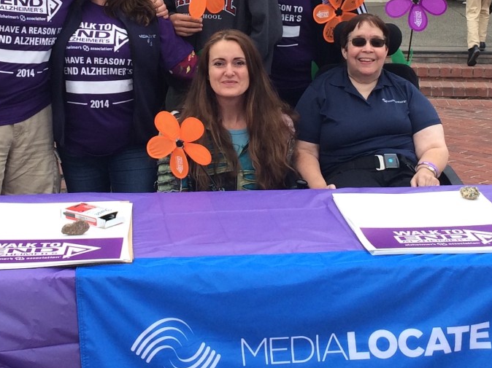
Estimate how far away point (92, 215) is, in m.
2.69
